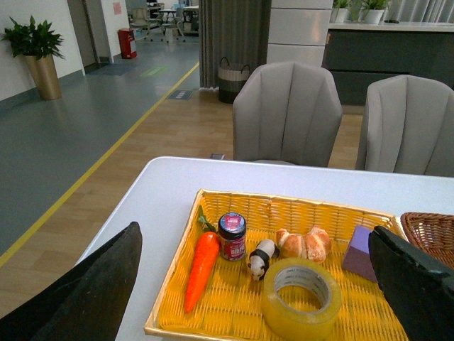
Looking through the camera, the yellow tray at (x=228, y=312) is about 422 mm away.
Looking through the camera, the tape at (x=295, y=325) is about 366 mm away.
Taken left-right from the claw, the tape at (x=295, y=325) is located 81 mm to the right.
The arm's lateral step to align the jaws with the yellow tray at (x=228, y=312) is 6 mm to the left.
In image space, the end effector points at the yellow tray at (x=228, y=312) after moving down.
